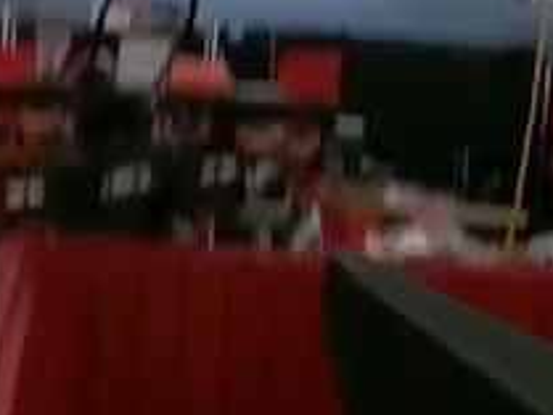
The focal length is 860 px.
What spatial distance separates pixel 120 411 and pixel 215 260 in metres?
0.122

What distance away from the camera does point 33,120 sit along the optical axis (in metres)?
2.400

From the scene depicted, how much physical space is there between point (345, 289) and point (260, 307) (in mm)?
503

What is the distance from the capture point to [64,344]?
57.2 cm

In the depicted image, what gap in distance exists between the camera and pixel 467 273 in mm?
623

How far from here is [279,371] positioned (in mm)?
612

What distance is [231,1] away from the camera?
475.8 cm

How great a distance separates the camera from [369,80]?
15.463ft

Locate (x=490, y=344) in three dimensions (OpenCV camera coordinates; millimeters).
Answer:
(18, 12, 85)

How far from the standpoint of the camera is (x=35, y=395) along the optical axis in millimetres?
557

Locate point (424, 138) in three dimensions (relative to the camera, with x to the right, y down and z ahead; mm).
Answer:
(738, -369, 4755)

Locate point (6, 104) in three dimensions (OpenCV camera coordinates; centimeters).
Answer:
(-79.3, -30.3, 243.2)

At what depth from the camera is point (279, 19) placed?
15.774 ft

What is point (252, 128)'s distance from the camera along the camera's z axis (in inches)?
91.55
